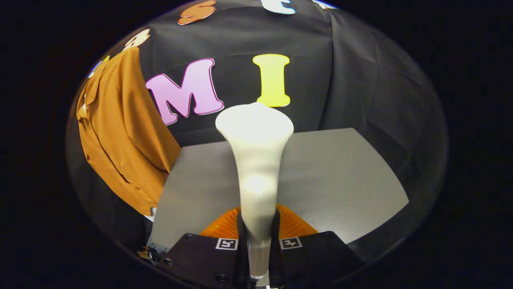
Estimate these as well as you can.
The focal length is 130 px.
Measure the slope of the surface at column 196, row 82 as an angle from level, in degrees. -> 90
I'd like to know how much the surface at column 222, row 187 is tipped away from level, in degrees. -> 0
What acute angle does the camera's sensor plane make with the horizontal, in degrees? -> 50
